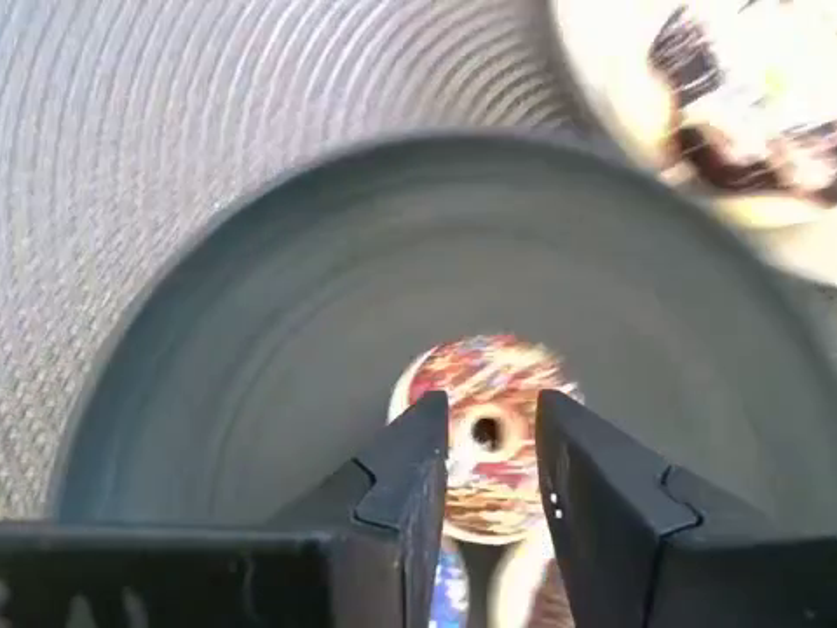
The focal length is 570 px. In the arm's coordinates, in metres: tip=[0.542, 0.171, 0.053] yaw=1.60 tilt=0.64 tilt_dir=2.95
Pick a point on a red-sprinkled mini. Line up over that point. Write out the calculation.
Red-sprinkled mini: pixel (483, 381)
Spot straight below the gripper: (463, 428)
Offset right in the picture ≈ 0.005 m
Offset up in the picture ≈ 0.012 m
Picture right, in the arm's axes = (cos(yaw), sin(yaw)) = (cos(1.60), sin(1.60)) = (-0.029, 1.000)
Picture up, in the arm's axes = (-sin(yaw), cos(yaw)) = (-1.000, -0.029)
Move = offset right × picture right + offset up × picture up = 0.005 × (-0.029, 1.000) + 0.012 × (-1.000, -0.029) = (-0.012, 0.005) m
Target = tip + move = (0.542, 0.171) + (-0.012, 0.005) = (0.530, 0.176) m
Distance to move = √((-0.012)² + 0.005²) = 0.013 m
Already lined up (within 0.02 m)? 0.013 < 0.02, so yes
